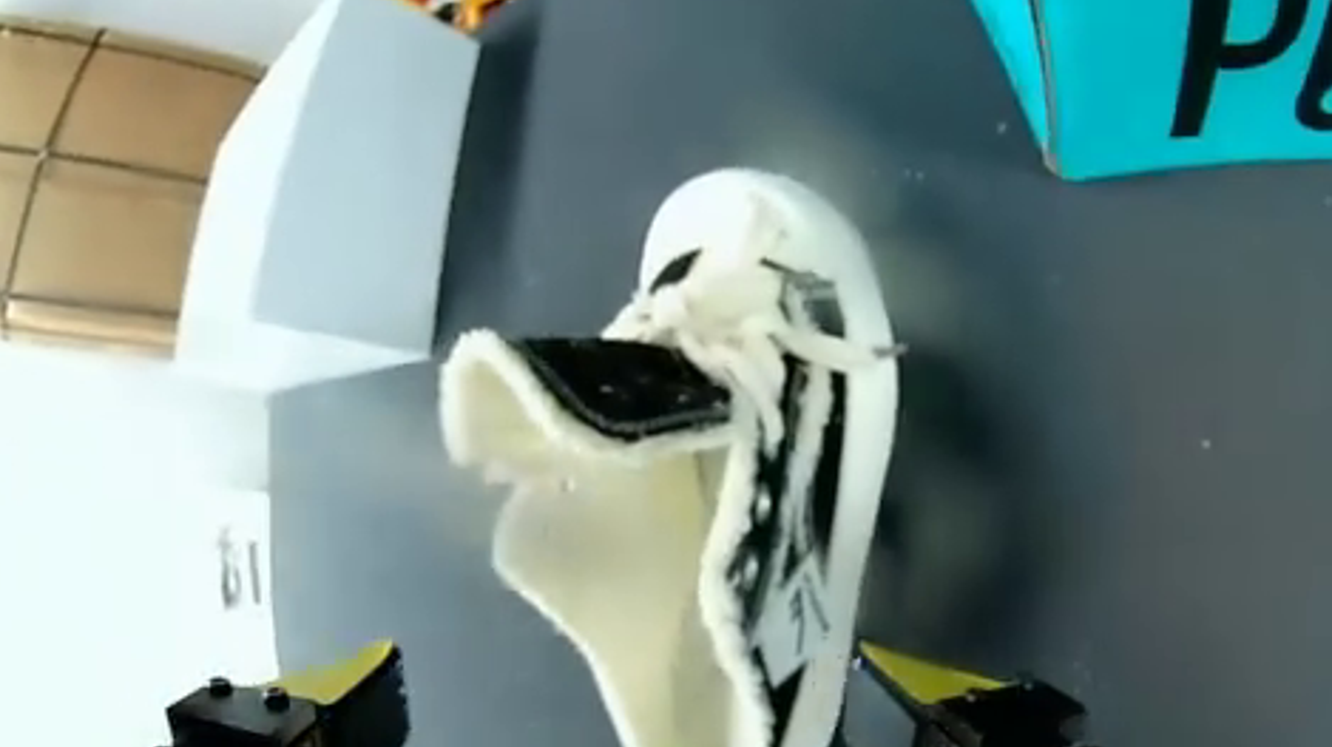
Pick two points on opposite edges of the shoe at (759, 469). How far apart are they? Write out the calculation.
Real span ≈ 14.9 cm
Edges: (545, 615), (893, 379)
Span in the image = sqrt((893 - 545)^2 + (615 - 379)^2) = 420 px
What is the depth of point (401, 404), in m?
0.44
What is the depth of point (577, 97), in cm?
34.4
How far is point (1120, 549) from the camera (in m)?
0.16
